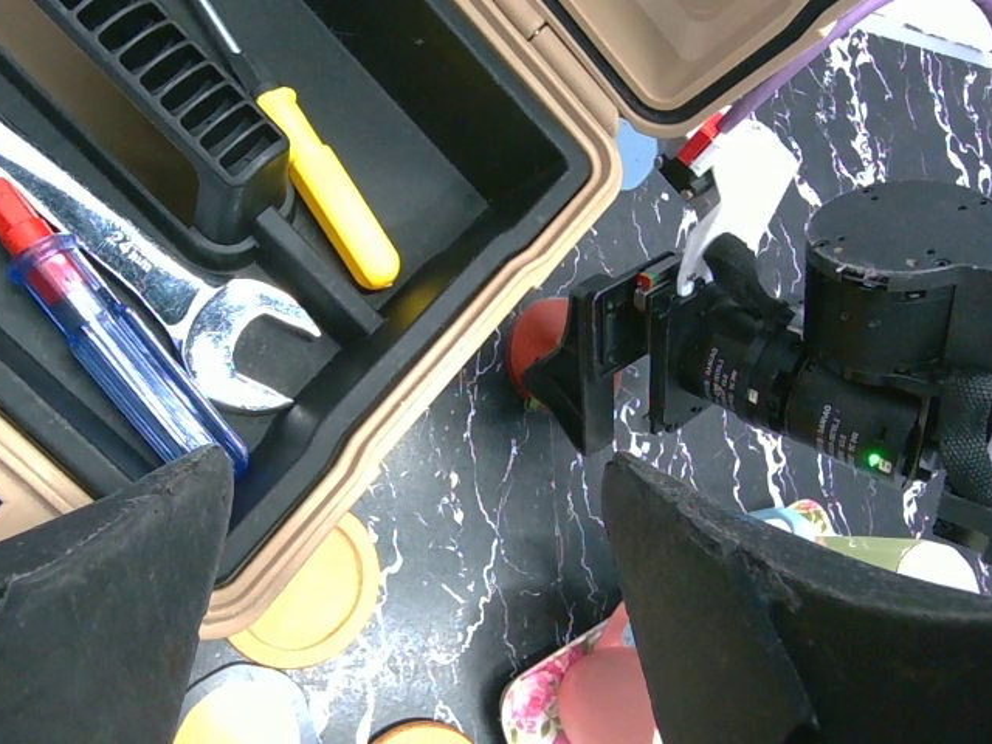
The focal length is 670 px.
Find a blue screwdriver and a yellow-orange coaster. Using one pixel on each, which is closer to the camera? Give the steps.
Blue screwdriver: pixel (120, 352), depth: about 21.3 cm
Yellow-orange coaster: pixel (312, 623), depth: about 35.4 cm
Comparison: 21.3 < 35.4
Answer: blue screwdriver
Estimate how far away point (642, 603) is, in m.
0.121
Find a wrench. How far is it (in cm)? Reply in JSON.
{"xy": [202, 310], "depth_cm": 23.2}
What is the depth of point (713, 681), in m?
0.093
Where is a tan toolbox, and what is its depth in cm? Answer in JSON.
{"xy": [640, 61], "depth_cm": 24.7}
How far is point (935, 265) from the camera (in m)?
0.213
